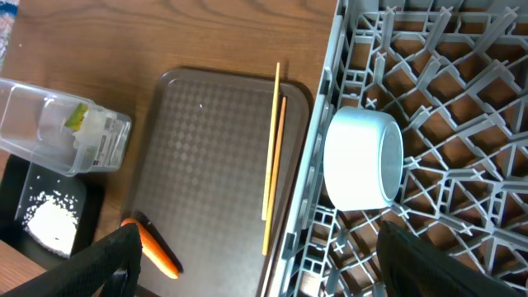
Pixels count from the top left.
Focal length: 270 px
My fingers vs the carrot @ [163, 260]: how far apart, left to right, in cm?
Best guess: 16cm to the left.
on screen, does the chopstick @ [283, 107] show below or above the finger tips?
In the photo, the chopstick @ [283, 107] is above the finger tips.
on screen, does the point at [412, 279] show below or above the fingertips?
The point at [412, 279] appears below the fingertips in the picture.
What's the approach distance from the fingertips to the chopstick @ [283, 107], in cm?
Around 33cm forward.
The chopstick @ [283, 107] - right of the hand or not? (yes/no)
Yes.
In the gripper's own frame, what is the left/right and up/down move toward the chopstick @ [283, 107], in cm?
Move 3cm to the right and 4cm down.
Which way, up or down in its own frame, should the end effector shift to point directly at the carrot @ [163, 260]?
It's down.
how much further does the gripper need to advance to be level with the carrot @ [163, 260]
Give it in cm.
The carrot @ [163, 260]: 25cm.
